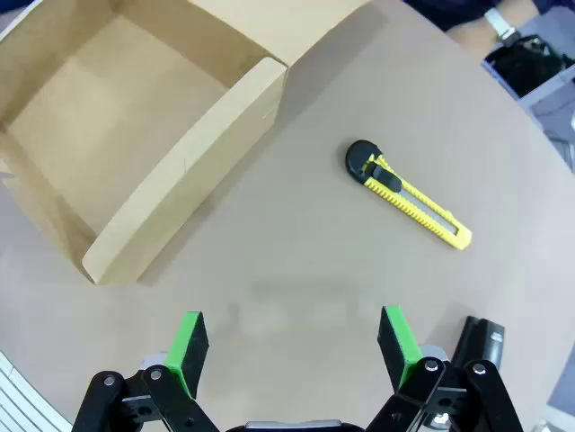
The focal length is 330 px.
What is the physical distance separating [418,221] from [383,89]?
5.40 inches

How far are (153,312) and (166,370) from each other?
0.162 meters

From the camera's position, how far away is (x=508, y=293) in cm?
29.2

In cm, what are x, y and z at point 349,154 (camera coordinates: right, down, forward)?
(5.3, -6.0, 27.6)

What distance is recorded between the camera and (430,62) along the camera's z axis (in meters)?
0.320

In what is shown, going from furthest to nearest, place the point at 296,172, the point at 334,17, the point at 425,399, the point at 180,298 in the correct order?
the point at 296,172 > the point at 180,298 > the point at 334,17 > the point at 425,399

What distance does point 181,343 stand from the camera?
112mm

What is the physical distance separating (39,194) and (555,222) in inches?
21.59

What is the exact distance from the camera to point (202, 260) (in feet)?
0.828

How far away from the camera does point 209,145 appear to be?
0.179 meters

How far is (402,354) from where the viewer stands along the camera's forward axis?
10.0 cm

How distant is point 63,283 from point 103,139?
0.132 meters

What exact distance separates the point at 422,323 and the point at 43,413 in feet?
1.212

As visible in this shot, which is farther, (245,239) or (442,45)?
(442,45)

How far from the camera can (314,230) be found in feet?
0.884

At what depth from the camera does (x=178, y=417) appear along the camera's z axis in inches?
2.99

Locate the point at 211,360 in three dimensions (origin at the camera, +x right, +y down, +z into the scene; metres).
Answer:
(-0.061, 0.110, 0.242)

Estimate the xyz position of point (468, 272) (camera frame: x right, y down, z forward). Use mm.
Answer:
(179, 48, 287)

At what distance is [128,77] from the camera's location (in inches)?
10.43

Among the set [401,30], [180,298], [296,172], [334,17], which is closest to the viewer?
[334,17]

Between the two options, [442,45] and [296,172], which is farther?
[442,45]

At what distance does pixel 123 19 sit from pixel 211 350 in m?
0.346

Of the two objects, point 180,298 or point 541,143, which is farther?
point 541,143
